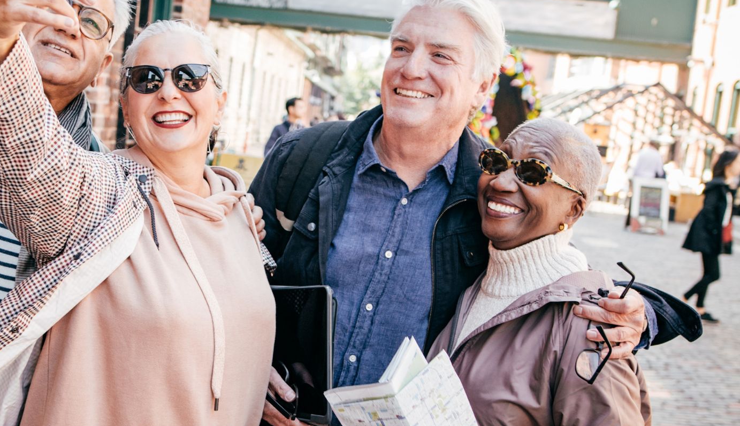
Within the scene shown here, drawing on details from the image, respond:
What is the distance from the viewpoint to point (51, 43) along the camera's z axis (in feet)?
6.18

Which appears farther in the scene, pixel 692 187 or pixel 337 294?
pixel 692 187

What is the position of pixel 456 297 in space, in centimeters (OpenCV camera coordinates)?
(22, 22, 236)

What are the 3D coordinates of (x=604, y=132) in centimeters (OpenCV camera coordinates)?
(919, -316, 3784)

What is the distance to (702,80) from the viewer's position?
29263 mm

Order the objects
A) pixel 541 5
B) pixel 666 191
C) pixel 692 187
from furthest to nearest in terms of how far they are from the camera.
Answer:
pixel 692 187
pixel 666 191
pixel 541 5

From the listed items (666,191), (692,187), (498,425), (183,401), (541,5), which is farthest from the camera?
(692,187)

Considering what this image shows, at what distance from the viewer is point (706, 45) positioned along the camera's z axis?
95.0ft

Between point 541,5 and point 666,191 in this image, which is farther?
point 666,191

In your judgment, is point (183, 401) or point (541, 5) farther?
point (541, 5)

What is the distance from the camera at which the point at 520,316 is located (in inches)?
82.3

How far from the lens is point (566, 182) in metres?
2.17

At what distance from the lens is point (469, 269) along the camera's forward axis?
2.37 m

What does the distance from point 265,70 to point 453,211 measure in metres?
31.7

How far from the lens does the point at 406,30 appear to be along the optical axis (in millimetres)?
2355

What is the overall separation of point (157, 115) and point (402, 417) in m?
0.81

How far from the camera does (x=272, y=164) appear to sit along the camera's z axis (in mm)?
2611

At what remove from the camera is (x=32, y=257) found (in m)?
1.76

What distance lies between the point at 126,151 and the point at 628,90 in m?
27.0

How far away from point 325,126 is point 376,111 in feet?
0.62

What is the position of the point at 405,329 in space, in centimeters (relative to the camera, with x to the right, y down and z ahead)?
(9, 30, 236)

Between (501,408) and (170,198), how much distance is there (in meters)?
0.87

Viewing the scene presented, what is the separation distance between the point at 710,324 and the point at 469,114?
30.2 ft
